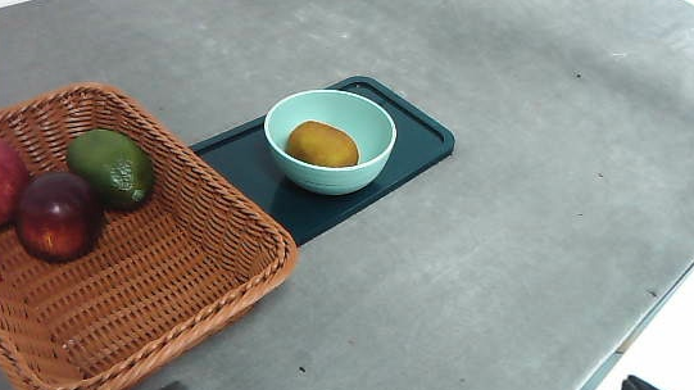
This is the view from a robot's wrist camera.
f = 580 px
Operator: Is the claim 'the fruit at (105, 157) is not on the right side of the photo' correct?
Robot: yes
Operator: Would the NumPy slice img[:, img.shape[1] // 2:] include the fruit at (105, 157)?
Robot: no
